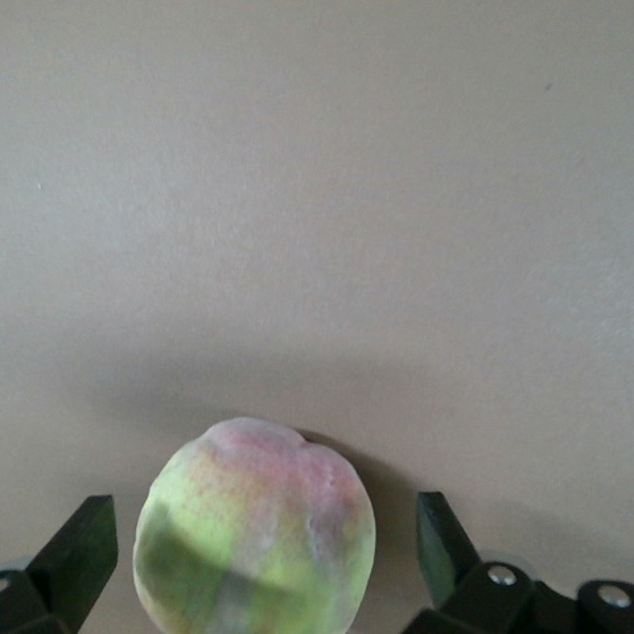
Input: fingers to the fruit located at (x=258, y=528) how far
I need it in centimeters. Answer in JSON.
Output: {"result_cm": 2.4}
